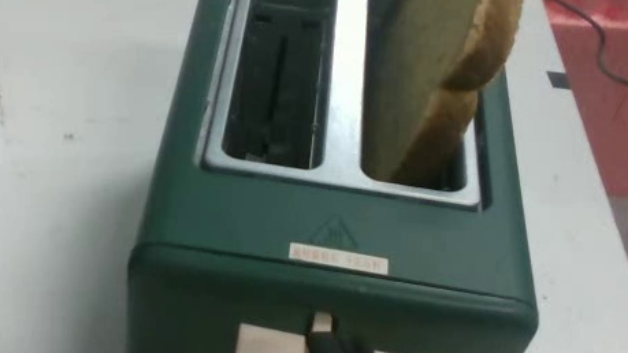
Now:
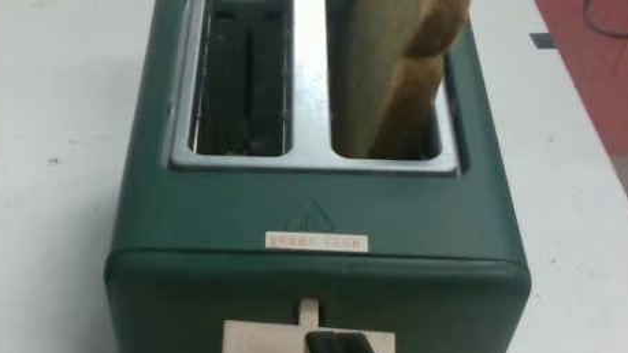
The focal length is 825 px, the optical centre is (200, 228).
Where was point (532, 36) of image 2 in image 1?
[549, 74]
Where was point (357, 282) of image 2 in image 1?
[373, 303]
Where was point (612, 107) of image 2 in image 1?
[609, 149]
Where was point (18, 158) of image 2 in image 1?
[34, 129]
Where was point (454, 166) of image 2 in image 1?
[477, 201]
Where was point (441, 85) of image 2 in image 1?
[472, 120]
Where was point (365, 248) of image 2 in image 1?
[385, 271]
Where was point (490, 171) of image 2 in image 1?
[511, 211]
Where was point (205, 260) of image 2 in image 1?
[229, 263]
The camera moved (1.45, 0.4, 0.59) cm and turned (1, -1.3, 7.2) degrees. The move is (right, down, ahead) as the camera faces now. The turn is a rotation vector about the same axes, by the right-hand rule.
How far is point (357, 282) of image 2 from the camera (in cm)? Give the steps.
Match in image 1: (373, 303)
Lens distortion: small
With the camera's turn undone = (373, 303) rotated by (-1, 1.3, -7.2) degrees = (402, 294)
Parallax in x = 402 - 357 = 45 px
Pixels from centre = 402 - 200 = 202 px
Depth = (focal length * move right - pixels from centre * move ahead) / parallax = (825 * 1.45 - 202 * 0.59) / 45 = (1196.25 - 119.18) / 45 = 1077.07 / 45 = 23.9 cm
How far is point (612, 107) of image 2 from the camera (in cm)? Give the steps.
Match in image 1: (609, 149)
Lens distortion: small
With the camera's turn undone = (609, 149) rotated by (-1, 1.3, -7.2) degrees = (619, 110)
Parallax in x = 619 - 612 = 7 px, too small to triangulate
Depth by eye: about 113.5 cm
